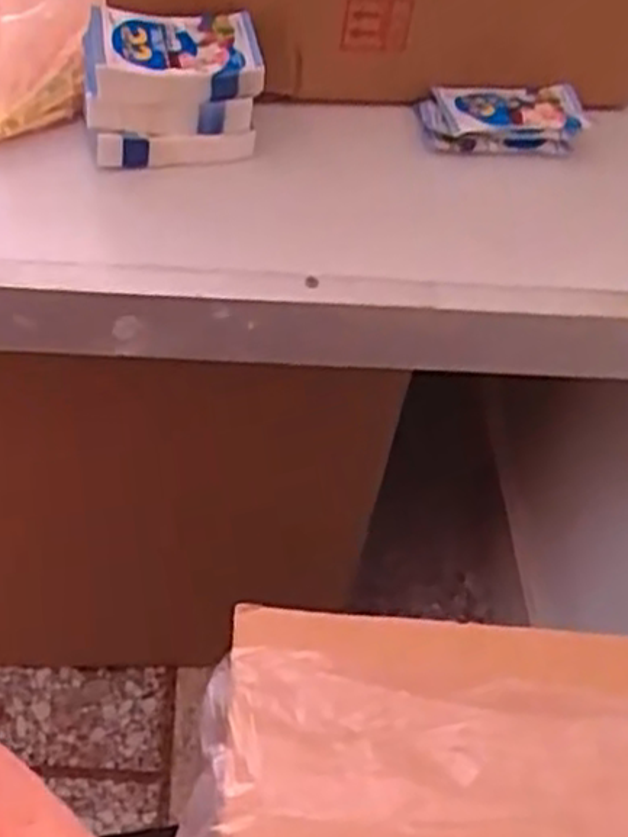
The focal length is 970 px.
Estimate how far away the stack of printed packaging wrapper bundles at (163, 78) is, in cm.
62.8
